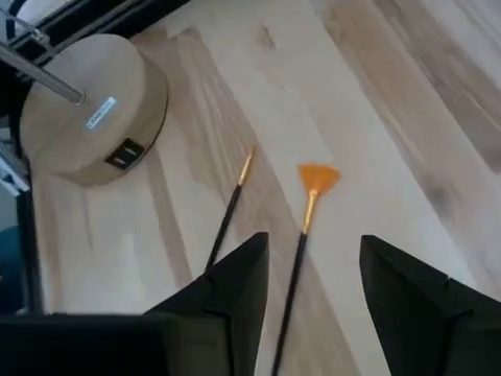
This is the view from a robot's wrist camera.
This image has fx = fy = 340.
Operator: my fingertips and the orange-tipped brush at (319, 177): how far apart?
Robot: about 14.4 cm
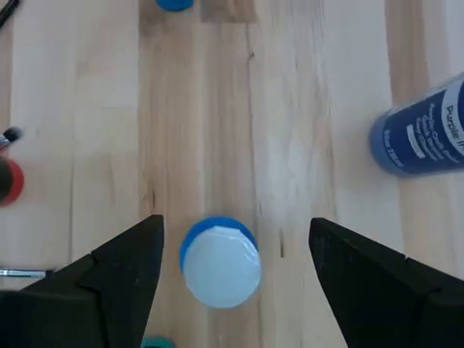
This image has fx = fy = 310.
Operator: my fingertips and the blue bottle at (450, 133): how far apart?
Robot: about 11.3 cm
